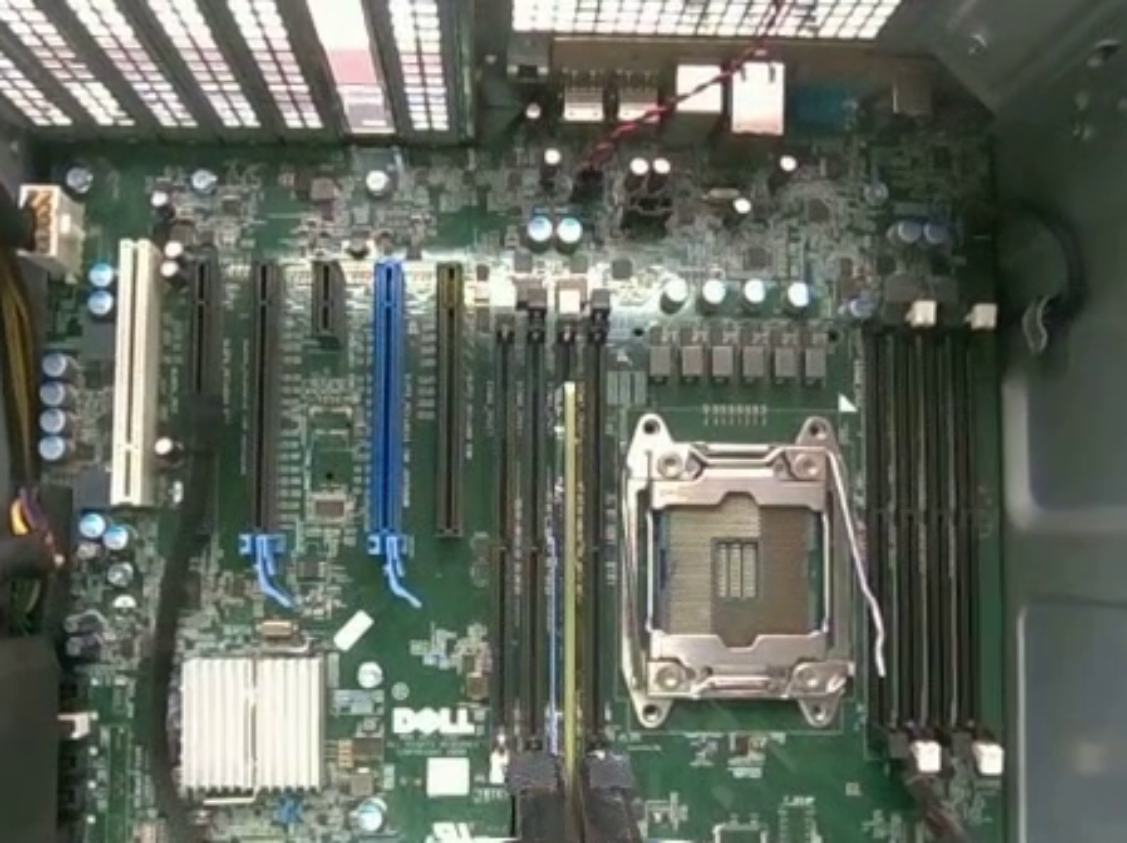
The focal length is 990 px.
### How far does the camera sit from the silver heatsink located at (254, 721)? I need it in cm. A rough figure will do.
32 cm

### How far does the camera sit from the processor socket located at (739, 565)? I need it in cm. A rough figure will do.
33 cm

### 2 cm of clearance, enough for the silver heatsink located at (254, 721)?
No

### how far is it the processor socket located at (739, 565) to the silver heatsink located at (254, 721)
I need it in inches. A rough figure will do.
7 in

